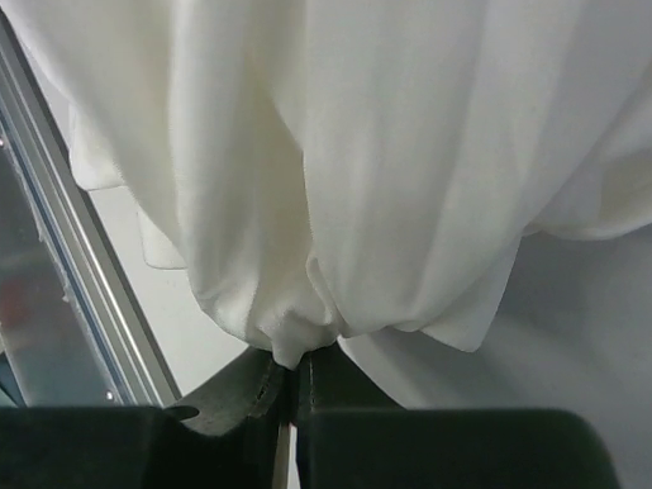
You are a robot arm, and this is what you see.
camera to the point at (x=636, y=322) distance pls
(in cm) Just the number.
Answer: 9.9
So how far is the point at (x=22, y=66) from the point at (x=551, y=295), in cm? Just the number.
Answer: 41.3
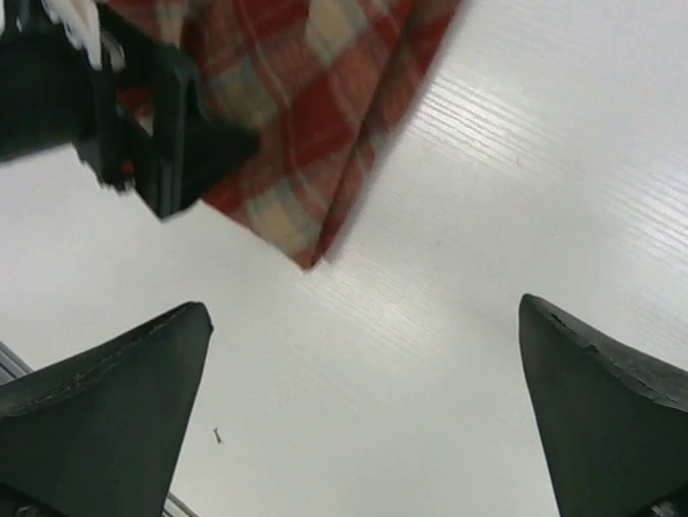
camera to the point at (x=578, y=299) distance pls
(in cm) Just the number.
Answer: 29.3
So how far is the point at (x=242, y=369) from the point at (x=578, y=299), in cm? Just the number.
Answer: 23.7
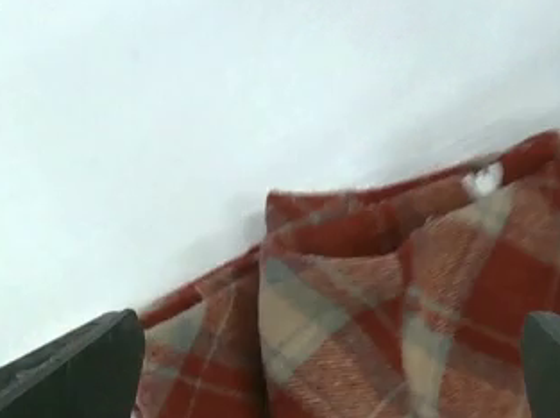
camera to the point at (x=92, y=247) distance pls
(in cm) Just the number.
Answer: 33.1
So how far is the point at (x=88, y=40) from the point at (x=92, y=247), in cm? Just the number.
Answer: 10.2
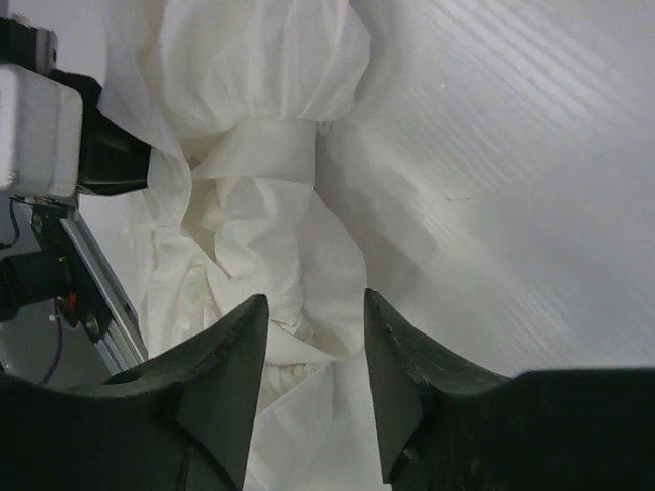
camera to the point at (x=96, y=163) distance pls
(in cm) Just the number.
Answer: 20.4
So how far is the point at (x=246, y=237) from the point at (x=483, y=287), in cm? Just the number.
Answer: 12.6
